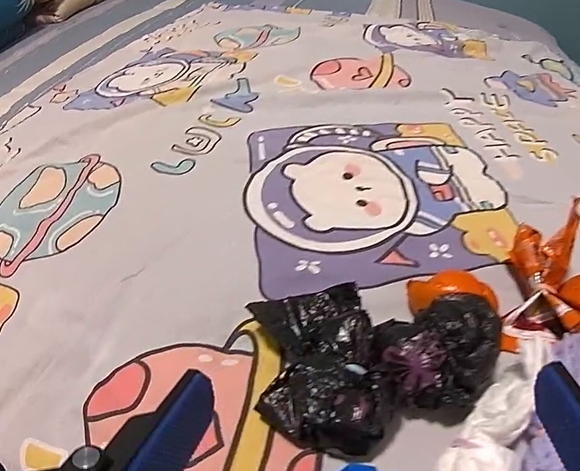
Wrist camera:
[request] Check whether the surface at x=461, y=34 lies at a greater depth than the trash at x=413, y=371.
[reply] yes
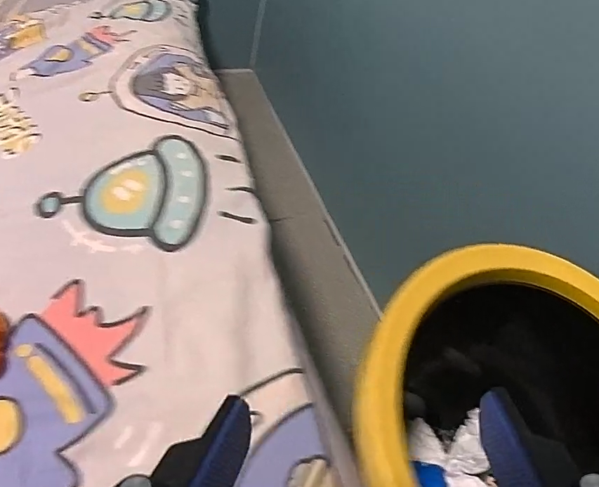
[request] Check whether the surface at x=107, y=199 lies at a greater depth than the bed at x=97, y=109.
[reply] no
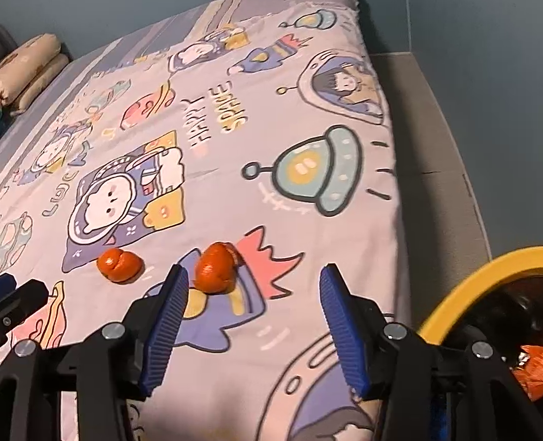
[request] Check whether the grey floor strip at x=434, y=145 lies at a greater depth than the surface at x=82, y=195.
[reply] yes
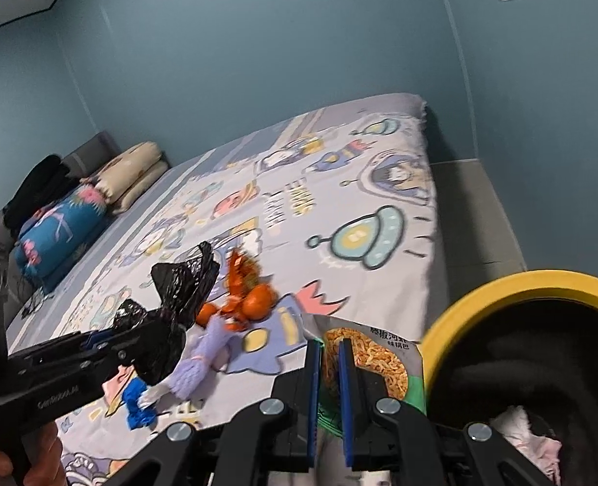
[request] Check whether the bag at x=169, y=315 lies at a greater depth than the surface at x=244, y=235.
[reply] no
